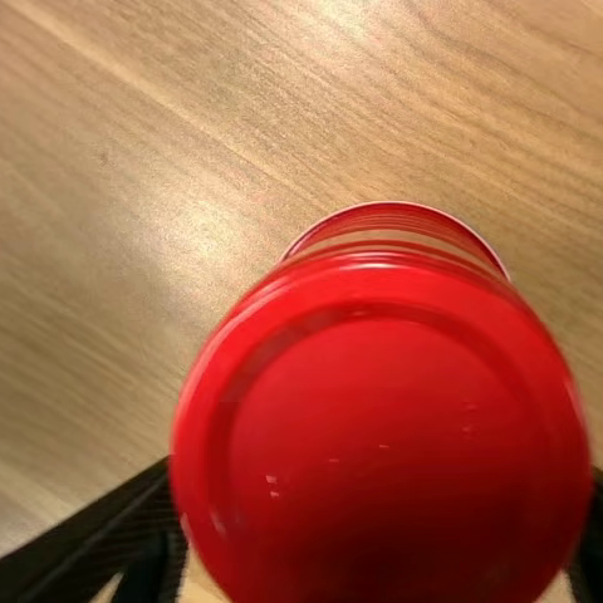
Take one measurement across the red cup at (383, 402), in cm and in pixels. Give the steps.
Real size ≈ 5.8 cm
Edges: (180, 402), (578, 402)
Apparent size = 578 - 180 = 398 px
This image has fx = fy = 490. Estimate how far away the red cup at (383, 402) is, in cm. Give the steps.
Depth = focal length × real size / apparent size = 490 × 5.8 / 398 = 7.1 cm
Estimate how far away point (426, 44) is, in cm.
17.0
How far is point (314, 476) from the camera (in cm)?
7.1
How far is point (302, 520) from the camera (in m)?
0.07
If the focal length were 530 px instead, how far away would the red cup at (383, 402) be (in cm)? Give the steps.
Depth = focal length × real size / apparent size = 530 × 5.8 / 398 = 7.7 cm
